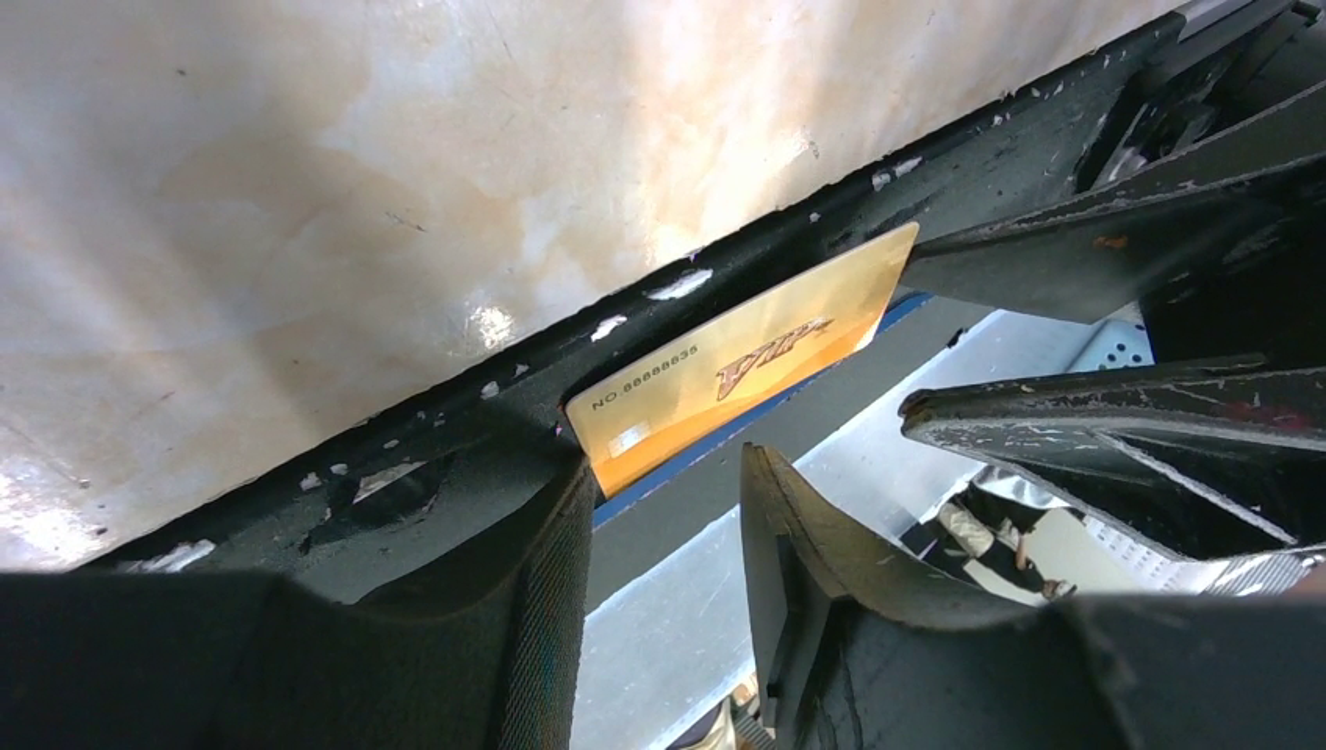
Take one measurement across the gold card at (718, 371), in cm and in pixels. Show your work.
Physical size ≈ 8.7 cm
Endpoints: (585, 450), (904, 262)
Size in the image = sqrt((904 - 585)^2 + (450 - 262)^2) = 370 px
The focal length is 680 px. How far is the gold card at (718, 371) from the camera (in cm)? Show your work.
Depth = focal length * physical size / size in the image = 680 * 8.7 / 370 = 16.0 cm
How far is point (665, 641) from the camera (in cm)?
29.6
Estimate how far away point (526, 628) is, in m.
0.07
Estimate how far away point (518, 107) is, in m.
0.08
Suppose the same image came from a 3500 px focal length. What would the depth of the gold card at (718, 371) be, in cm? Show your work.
Depth = focal length * physical size / size in the image = 3500 * 8.7 / 370 = 82.3 cm
